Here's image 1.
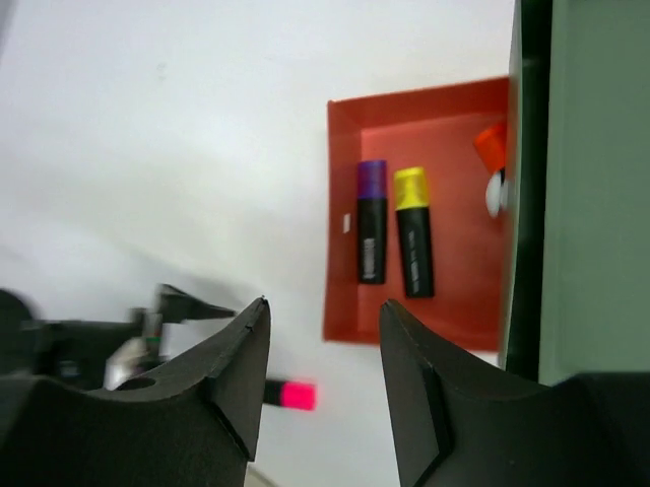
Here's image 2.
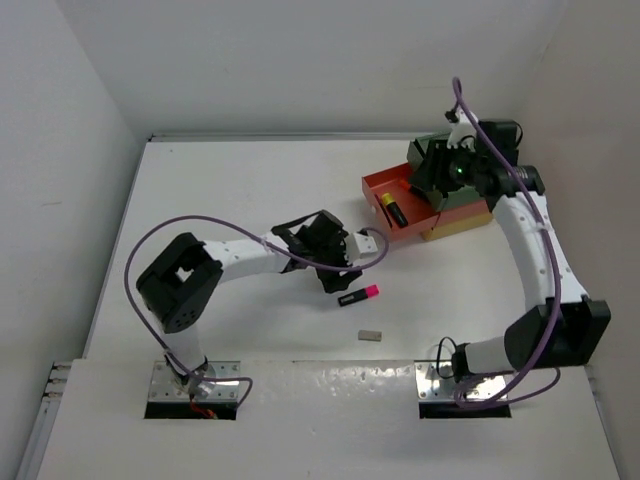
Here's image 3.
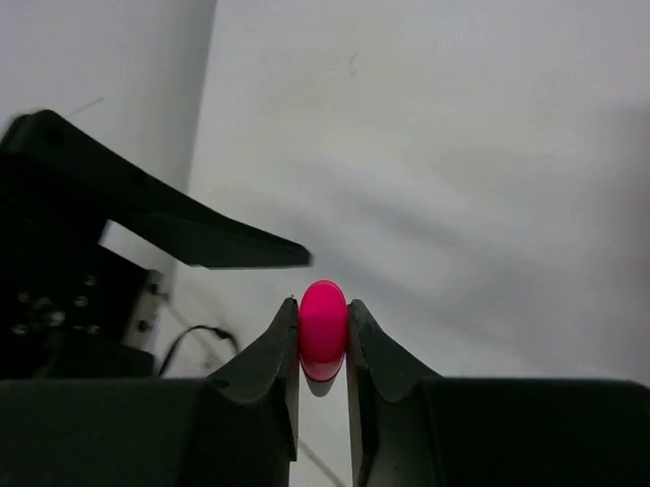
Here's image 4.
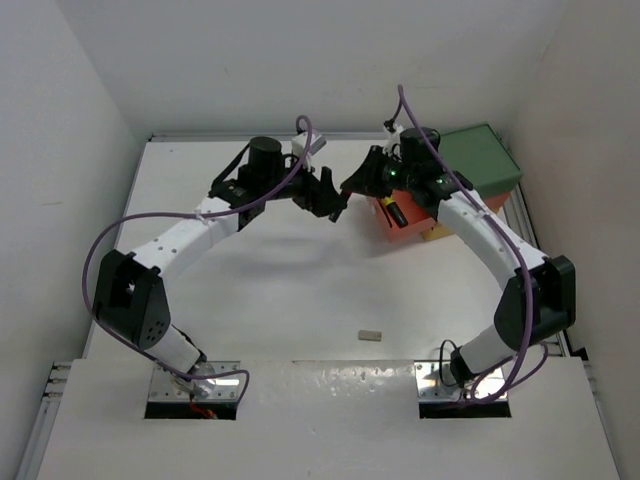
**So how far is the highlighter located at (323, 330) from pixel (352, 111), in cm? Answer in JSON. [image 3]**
{"answer_cm": 38.4}

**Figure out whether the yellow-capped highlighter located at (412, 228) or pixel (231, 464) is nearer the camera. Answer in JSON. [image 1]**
{"answer": "pixel (231, 464)"}

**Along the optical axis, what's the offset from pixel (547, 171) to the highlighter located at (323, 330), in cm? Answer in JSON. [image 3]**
{"answer_cm": -19.7}

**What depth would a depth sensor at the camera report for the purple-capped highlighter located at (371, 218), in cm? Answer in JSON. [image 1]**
{"answer_cm": 33.3}

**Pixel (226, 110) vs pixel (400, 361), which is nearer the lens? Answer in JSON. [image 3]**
{"answer": "pixel (400, 361)"}

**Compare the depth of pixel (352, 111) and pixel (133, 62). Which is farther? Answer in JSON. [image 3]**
{"answer": "pixel (133, 62)"}

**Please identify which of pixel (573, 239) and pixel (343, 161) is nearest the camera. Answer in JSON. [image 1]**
{"answer": "pixel (573, 239)"}

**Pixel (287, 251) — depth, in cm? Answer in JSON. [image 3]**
{"answer_cm": 18.7}

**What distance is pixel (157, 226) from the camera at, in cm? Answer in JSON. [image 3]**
{"answer_cm": 18.0}

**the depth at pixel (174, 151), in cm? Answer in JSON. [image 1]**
{"answer_cm": 51.5}

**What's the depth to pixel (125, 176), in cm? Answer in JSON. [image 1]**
{"answer_cm": 54.1}

